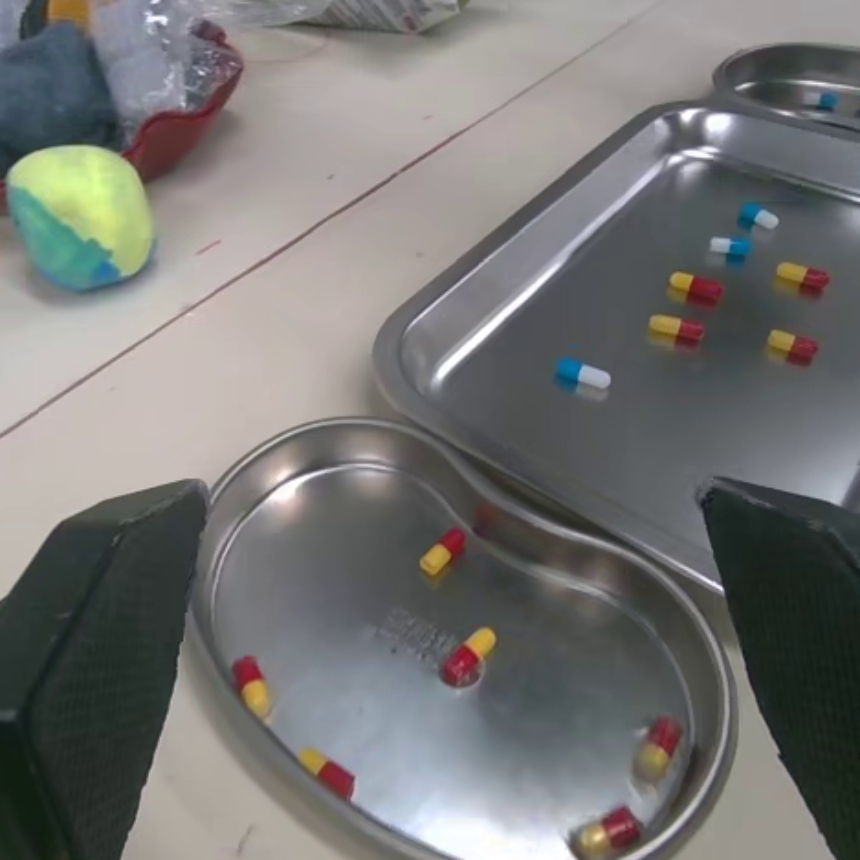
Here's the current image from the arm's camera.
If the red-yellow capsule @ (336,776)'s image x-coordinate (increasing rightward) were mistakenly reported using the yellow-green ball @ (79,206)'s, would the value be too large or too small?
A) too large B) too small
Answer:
B)
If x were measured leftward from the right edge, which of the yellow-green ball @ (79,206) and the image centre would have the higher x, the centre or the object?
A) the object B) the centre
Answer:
A)
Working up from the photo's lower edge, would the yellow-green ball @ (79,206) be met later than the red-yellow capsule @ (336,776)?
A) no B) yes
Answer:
B)
